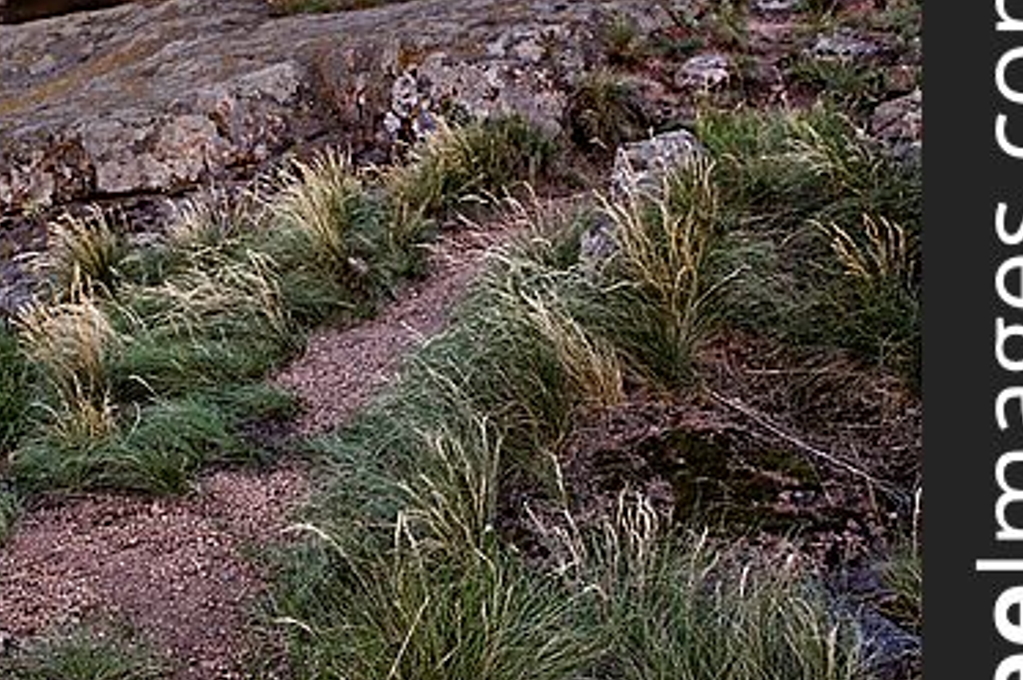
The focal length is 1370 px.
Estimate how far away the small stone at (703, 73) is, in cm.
776.0
